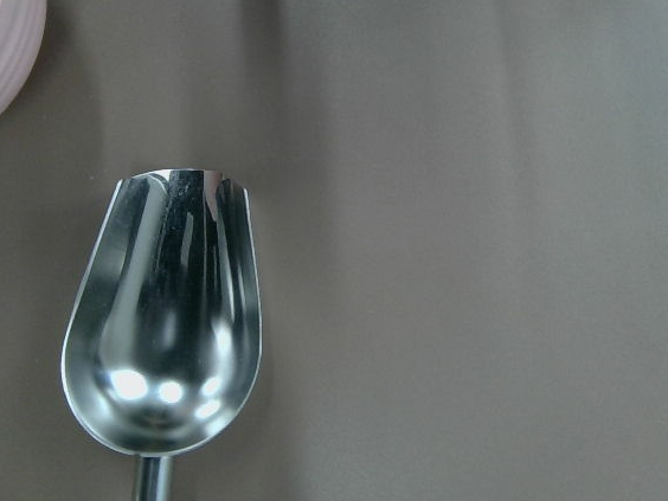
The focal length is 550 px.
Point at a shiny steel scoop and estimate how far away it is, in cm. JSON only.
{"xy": [161, 352], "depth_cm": 27.4}
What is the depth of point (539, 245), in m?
0.311
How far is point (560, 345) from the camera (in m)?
0.308
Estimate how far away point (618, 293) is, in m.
0.309
